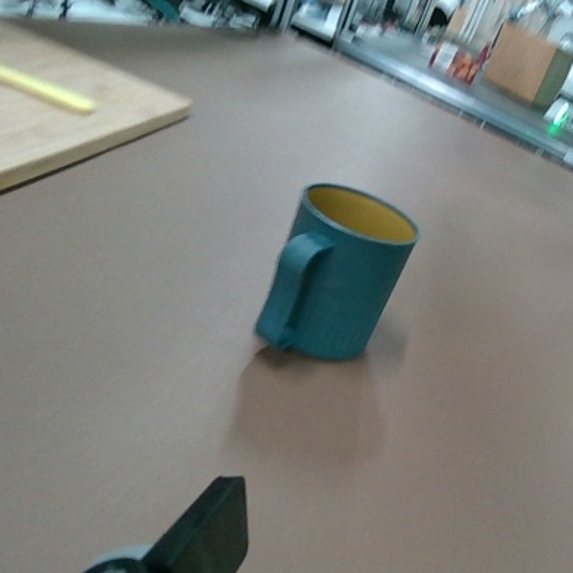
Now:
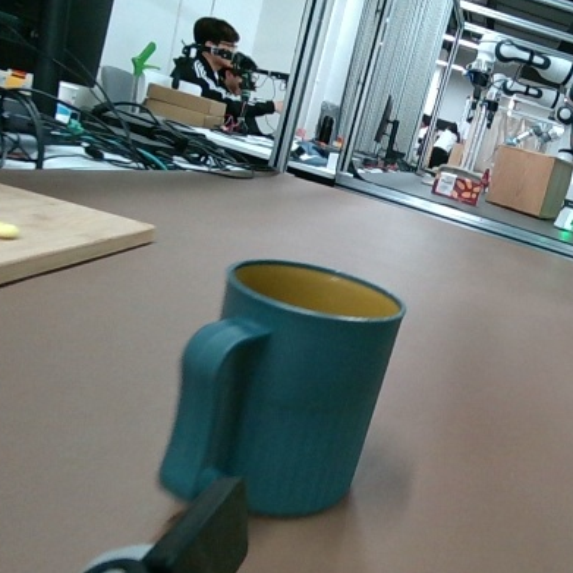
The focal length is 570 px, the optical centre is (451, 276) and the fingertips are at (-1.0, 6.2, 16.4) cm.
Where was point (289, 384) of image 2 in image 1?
[340, 280]
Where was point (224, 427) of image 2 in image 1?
[298, 302]
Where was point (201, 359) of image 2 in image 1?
[292, 261]
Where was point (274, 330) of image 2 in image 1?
[334, 245]
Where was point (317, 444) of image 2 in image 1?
[351, 318]
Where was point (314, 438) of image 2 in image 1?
[350, 314]
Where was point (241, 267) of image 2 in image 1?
[311, 194]
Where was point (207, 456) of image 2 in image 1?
[288, 319]
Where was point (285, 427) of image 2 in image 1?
[334, 304]
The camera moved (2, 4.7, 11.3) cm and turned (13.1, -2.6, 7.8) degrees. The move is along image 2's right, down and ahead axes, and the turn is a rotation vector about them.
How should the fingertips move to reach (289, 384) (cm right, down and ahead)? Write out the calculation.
Match in image 1: (340, 280)
Lens distortion: small
Without the rotation = (340, 280) rotated by (-13.1, 2.6, -7.8) degrees = (374, 426)
Disparity in x = 374 − 289 = 85 px
Pixels from centre = 374 − 451 = -77 px
Depth = (focal length × move right − pixels from centre × move ahead) ÷ disparity = (570 × 2 − (-77) × 11.3) ÷ 85 = (1140 − (-870.1)) ÷ 85 = 2010.1 ÷ 85 = 23.6 cm
Right of the camera = (x − centre x) × depth ÷ focal length = (289 − 451) × 23.6 ÷ 570 = -6.7 cm
Down from the camera = (y − centre y) × depth ÷ focal length = (384 − 276) × 23.6 ÷ 570 = 4.5 cm
From the fingertips = (right, down, depth) − fingertips = (-6.7, 4.5, 23.6) − (-1.0, 6.2, 16.4) = (-5.7, -1.7, 7.2) cm
Would the fingertips close on that exact spot? no
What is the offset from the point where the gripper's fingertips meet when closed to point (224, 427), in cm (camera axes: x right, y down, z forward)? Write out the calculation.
Match in image 1: (298, 302)
Lens distortion: small
Without the rotation = (298, 302) rotated by (-13.1, 2.6, -7.8) degrees = (334, 455)
Disparity in x = 334 − 224 = 110 px
Pixels from centre = 334 − 451 = -117 px
Depth = (focal length × move right − pixels from centre × move ahead) ÷ disparity = (570 × 2 − (-117) × 11.3) ÷ 110 = (1140 − (-1322.1)) ÷ 110 = 2462.1 ÷ 110 = 22.4 cm
Right of the camera = (x − centre x) × depth ÷ focal length = (224 − 451) × 22.4 ÷ 570 = -8.9 cm
Down from the camera = (y − centre y) × depth ÷ focal length = (427 − 276) × 22.4 ÷ 570 = 5.9 cm
From the fingertips = (right, down, depth) − fingertips = (-8.9, 5.9, 22.4) − (-1.0, 6.2, 16.4) = (-7.9, -0.3, 6.0) cm
Would the fingertips close on that exact spot? no
